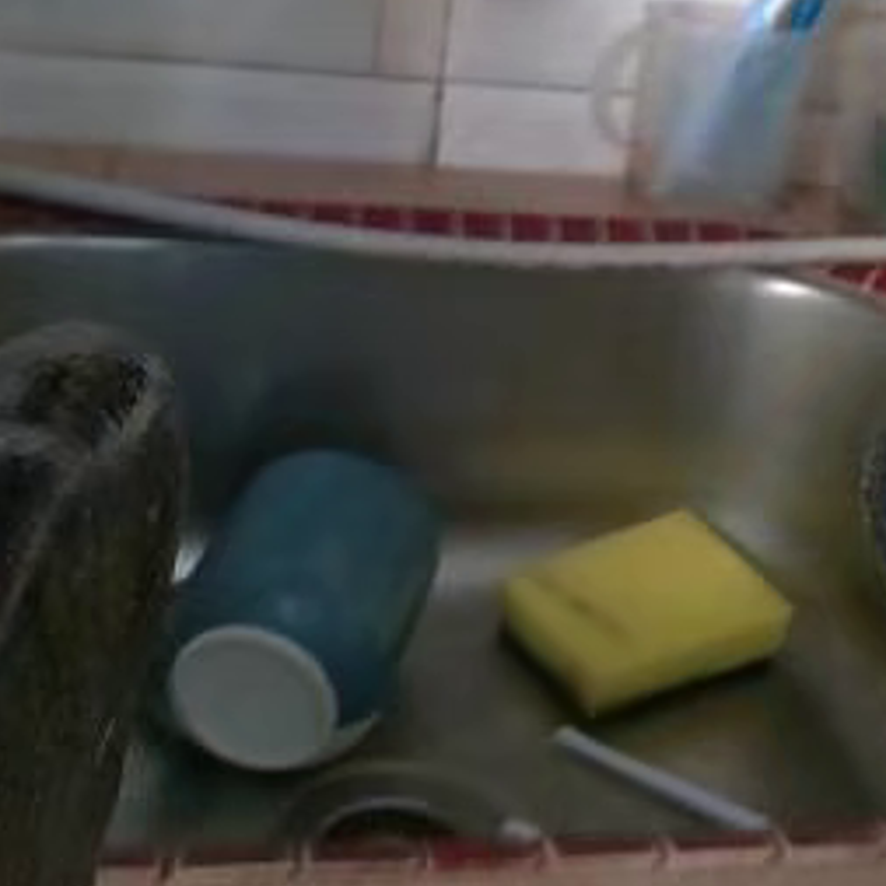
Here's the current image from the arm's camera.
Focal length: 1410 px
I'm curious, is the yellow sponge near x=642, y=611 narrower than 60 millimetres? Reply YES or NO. NO.
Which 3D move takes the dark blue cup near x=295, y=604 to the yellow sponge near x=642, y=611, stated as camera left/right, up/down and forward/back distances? Right: 120 millimetres, down: 21 millimetres, forward: 83 millimetres.
